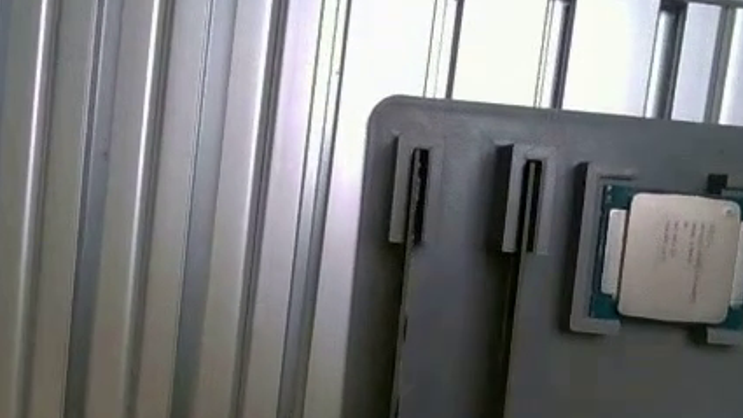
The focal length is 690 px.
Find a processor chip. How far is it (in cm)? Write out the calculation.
Location: (679, 275)
Opposite edges: (675, 320), (689, 195)
Span in the image = sqrt((689 - 675)^2 + (320 - 195)^2) = 126 px
Real span ≈ 4.2 cm
Depth = focal length * real span / span in the image = 690 * 4.2 / 126 = 23.0 cm
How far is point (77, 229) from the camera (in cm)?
24.9
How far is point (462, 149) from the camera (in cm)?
24.0
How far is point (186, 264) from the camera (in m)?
0.25
